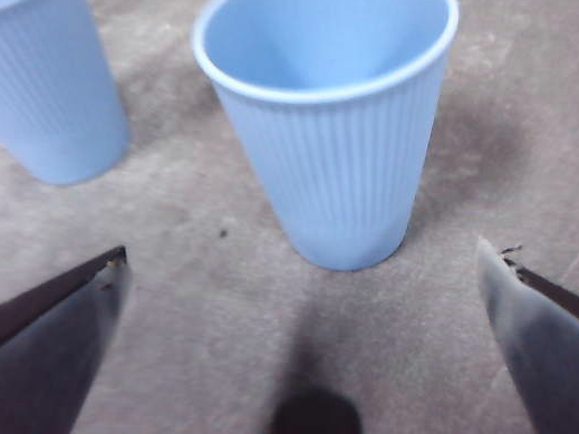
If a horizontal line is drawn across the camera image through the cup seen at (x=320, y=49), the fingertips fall below it.
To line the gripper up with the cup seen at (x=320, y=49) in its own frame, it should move 0.5 cm to the right and 4.2 cm up.
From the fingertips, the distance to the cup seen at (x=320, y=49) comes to 10.3 cm.
